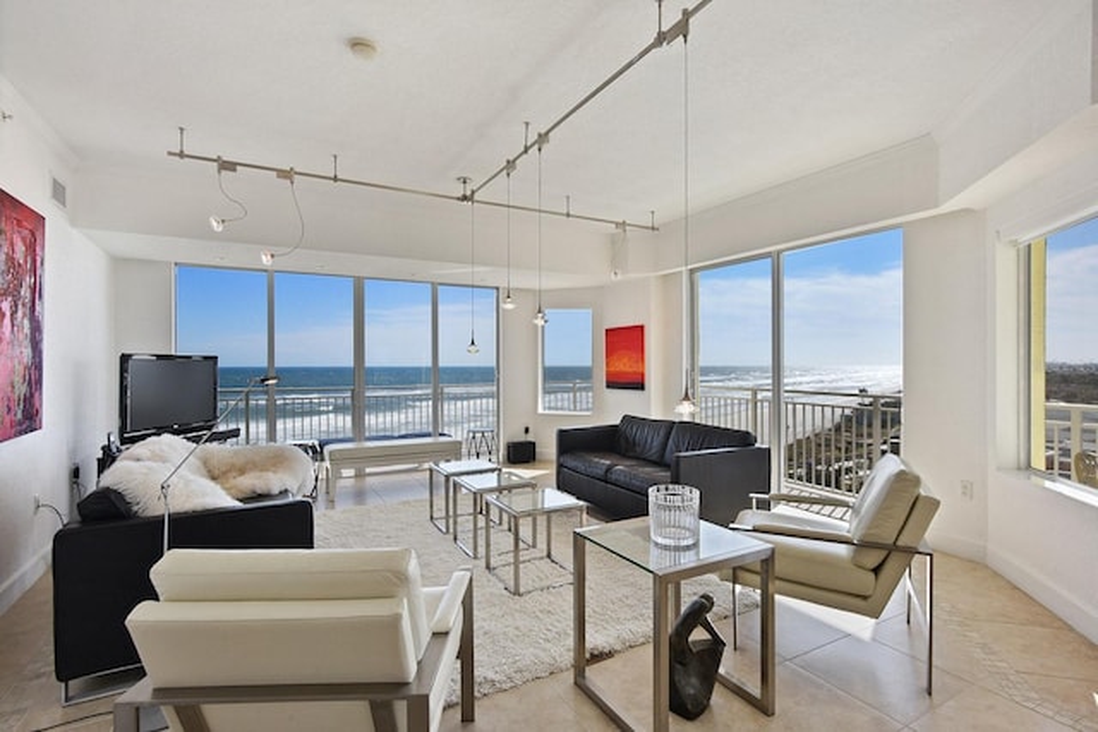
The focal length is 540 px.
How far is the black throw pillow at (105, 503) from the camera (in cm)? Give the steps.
Opposite edges: (76, 511), (131, 504)
Actual size ≈ 22.1 cm
Apparent size = √((131 - 76)² + (511 - 504)²) = 55 px
Distance from the camera = focal length × actual size / apparent size = 540 × 22.1 / 55 = 217.0 cm
